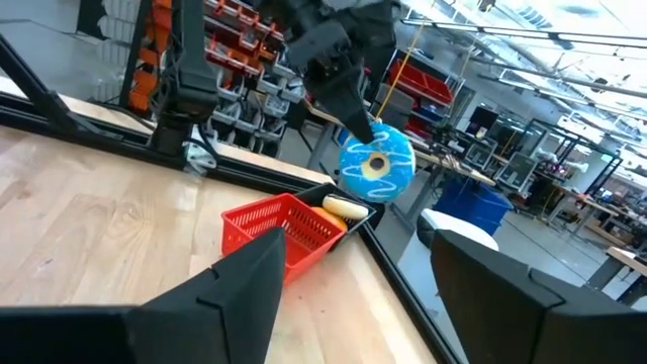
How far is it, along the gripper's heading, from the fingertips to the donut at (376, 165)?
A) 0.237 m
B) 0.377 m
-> A) 0.237 m
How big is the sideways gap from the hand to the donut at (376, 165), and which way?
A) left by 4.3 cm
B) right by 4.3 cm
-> B) right by 4.3 cm
